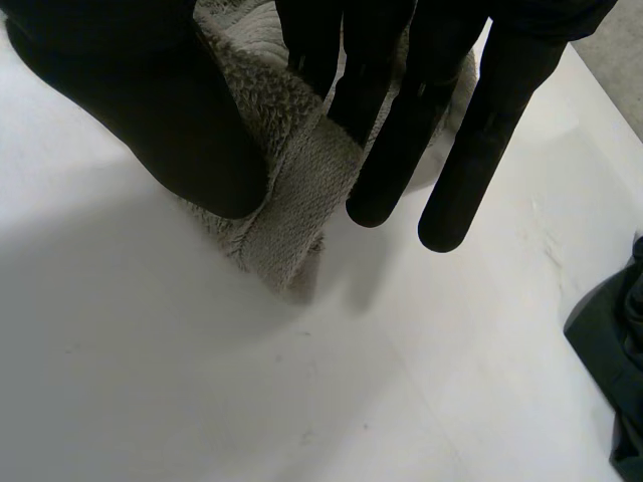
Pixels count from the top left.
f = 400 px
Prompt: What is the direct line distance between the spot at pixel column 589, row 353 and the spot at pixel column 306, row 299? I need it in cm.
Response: around 17.9 centimetres

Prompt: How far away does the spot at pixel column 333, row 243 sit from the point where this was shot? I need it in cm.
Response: around 16.9 centimetres

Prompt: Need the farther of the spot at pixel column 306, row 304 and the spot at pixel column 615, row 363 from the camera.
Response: the spot at pixel column 615, row 363

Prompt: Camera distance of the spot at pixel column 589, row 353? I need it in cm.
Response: around 22.4 centimetres

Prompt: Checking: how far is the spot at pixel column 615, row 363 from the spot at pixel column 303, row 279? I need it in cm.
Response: around 19.0 centimetres

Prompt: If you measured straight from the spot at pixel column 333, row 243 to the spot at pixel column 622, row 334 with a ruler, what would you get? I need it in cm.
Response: around 19.0 centimetres

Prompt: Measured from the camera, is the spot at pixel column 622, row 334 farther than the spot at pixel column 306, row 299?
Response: yep

